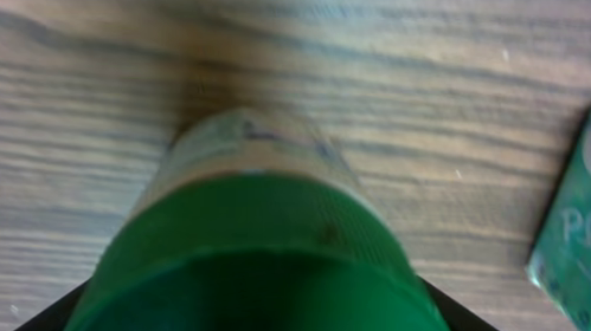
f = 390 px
A laser rangefinder at the camera fires one pulse that strikes both the green lid and the teal packet near column 590, row 263. Does the reflection off the green lid come back earlier?
yes
Reading the image from left to right, which do you come to first, the teal packet near column 590, row 263 or the green lid?
the green lid
Turn this picture upside down. Is the green lid then on the left or right of the teal packet near column 590, row 263?
right
